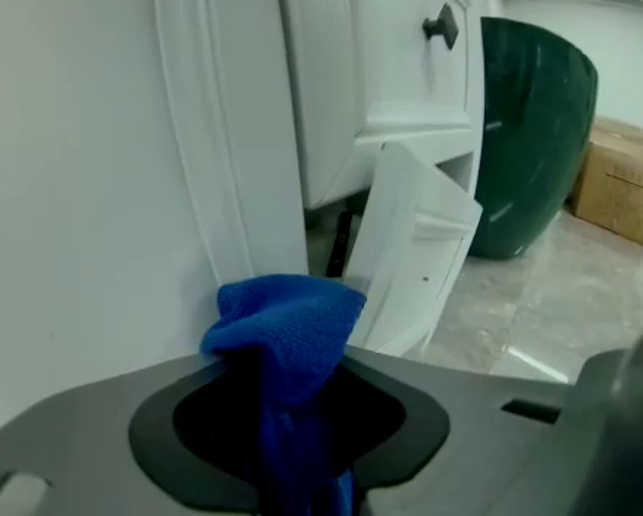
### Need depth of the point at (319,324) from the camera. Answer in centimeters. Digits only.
8.3

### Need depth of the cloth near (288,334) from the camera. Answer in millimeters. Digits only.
79

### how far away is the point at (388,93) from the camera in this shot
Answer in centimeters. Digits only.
11.6

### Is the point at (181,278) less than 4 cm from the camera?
no

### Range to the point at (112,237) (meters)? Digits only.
0.060

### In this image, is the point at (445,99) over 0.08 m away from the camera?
yes

